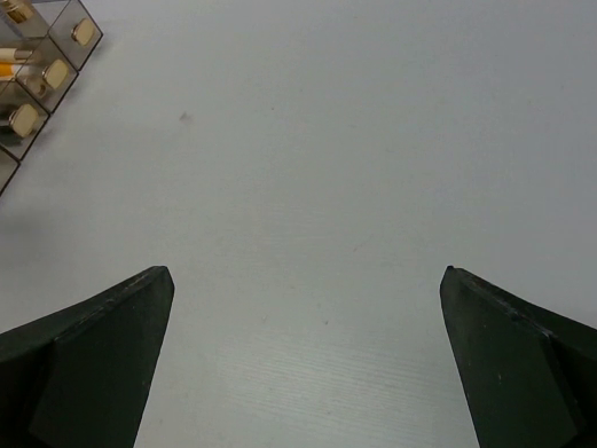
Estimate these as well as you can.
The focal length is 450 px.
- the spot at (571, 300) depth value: 32.8 cm
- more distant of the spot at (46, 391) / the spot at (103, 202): The spot at (103, 202)
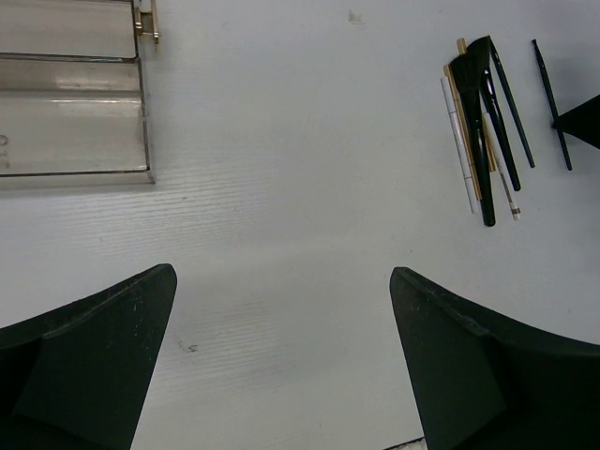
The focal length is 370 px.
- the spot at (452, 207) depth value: 39.4 cm
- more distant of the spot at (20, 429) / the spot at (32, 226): The spot at (32, 226)
